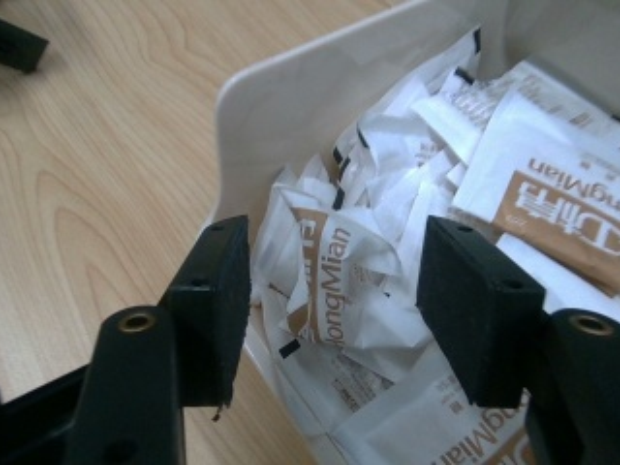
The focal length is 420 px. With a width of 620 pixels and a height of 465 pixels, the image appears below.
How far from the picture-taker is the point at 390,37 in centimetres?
13.2

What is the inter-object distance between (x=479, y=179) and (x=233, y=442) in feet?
0.432

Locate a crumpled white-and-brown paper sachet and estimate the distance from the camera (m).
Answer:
(334,281), 0.109 m

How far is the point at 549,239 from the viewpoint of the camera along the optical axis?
0.118m

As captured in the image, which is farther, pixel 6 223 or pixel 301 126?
pixel 6 223

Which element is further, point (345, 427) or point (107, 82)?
point (107, 82)

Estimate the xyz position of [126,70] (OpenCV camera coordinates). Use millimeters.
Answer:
(-119, -105, 267)

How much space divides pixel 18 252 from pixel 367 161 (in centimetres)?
17.1

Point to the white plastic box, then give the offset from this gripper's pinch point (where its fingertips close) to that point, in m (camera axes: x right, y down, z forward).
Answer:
(272, 107), offset (-0.015, -0.043, 0.010)

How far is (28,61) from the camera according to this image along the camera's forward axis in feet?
0.805

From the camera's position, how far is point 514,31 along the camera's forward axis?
165mm

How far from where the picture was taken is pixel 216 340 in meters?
0.072

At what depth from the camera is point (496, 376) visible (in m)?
0.075

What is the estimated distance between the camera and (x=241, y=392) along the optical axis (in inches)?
6.79

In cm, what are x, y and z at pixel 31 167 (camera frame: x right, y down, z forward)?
(-15.1, -3.5, 22.1)

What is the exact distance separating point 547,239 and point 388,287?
0.150ft

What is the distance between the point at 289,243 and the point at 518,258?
0.065 meters

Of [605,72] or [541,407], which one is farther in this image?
[605,72]

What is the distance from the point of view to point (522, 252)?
0.392ft
